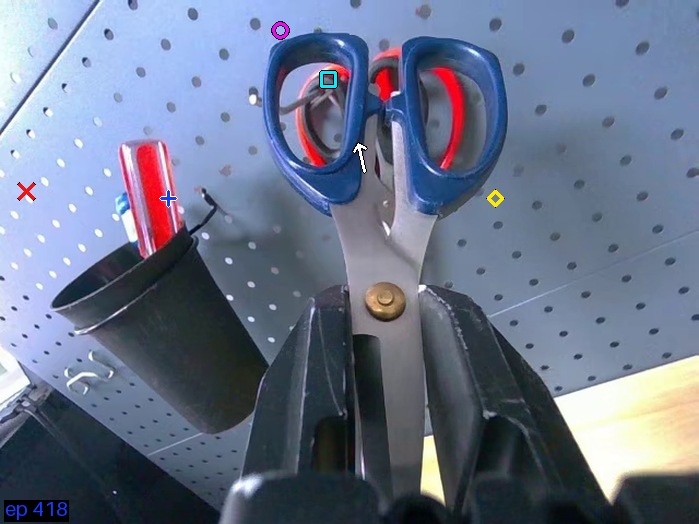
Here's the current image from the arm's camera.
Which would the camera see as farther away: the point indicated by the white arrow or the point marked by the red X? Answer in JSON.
{"estimate": "point marked by the red X"}
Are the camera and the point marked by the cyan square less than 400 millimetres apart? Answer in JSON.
{"estimate": true}
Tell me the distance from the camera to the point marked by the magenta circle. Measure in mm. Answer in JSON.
{"estimate_mm": 228}
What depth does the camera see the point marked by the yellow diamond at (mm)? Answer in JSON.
{"estimate_mm": 260}
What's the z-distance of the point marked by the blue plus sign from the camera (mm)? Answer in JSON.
{"estimate_mm": 249}
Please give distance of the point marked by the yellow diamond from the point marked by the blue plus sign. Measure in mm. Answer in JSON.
{"estimate_mm": 194}
